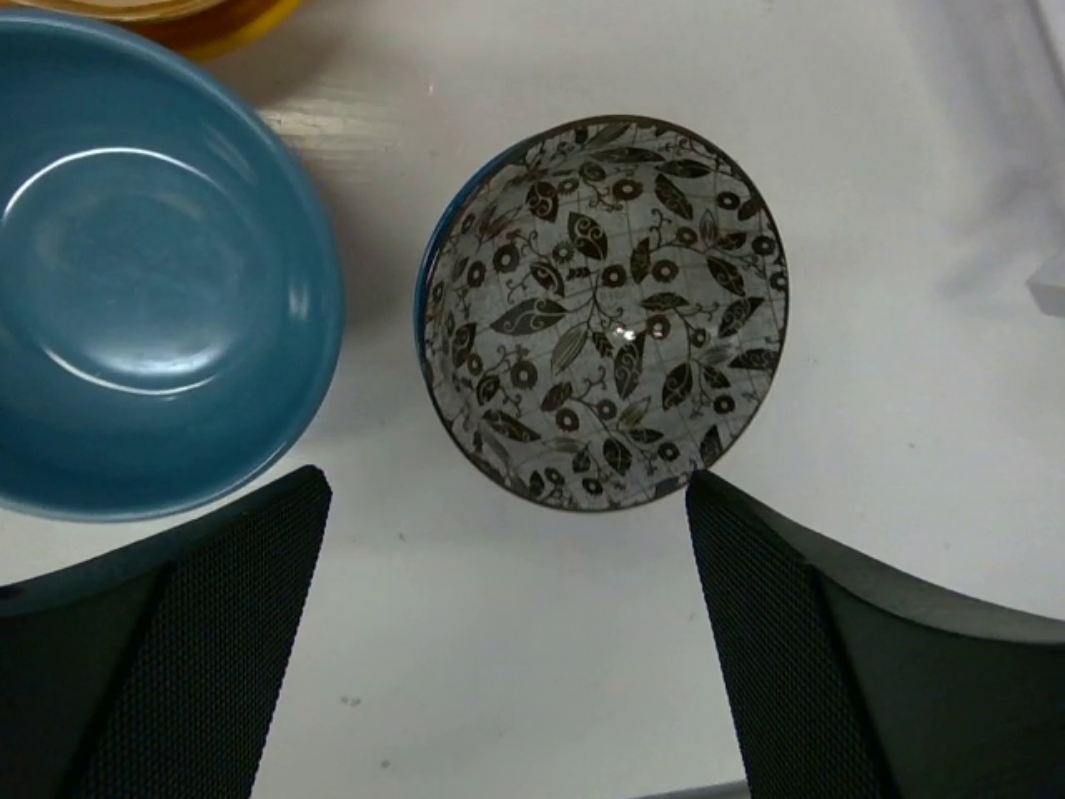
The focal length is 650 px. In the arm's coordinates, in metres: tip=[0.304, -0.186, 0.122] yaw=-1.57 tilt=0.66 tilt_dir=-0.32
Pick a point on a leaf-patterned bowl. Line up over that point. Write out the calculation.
Leaf-patterned bowl: at (601, 303)
Spot straight below the gripper: (473, 424)
Offset right in the image ≈ 0.053 m
Offset up in the image ≈ 0.030 m
Image right, in the arm's axes = (cos(yaw), sin(yaw)) = (cos(-1.57), sin(-1.57)) = (0.001, -1.000)
Image up, in the arm's axes = (-sin(yaw), cos(yaw)) = (1.000, 0.001)
Move = offset right * image right + offset up * image up = 0.053 * (0.001, -1.000) + 0.030 * (1.000, 0.001) = (0.030, -0.053) m
Goal = tip + move = (0.304, -0.186) + (0.030, -0.053) = (0.334, -0.239) m
Length of the move = sqrt(0.030^2 + (-0.053)^2) = 0.061 m
Already lined up (within 0.02 m)? 0.061 >= 0.02, so no
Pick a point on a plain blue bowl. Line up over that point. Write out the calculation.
Plain blue bowl: at (172, 295)
Spot straight below the gripper: (473, 424)
Offset right in the image ≈ -0.085 m
Offset up in the image ≈ 0.036 m
Image right, in the arm's axes = (cos(yaw), sin(yaw)) = (cos(-1.57), sin(-1.57)) = (0.001, -1.000)
Image up, in the arm's axes = (-sin(yaw), cos(yaw)) = (1.000, 0.001)
Move = offset right * image right + offset up * image up = -0.085 * (0.001, -1.000) + 0.036 * (1.000, 0.001) = (0.036, 0.085) m
Goal = tip + move = (0.304, -0.186) + (0.036, 0.085) = (0.340, -0.101) m
Length of the move = sqrt(0.036^2 + 0.085^2) = 0.092 m
Already lined up (within 0.02 m)? 0.092 >= 0.02, so no
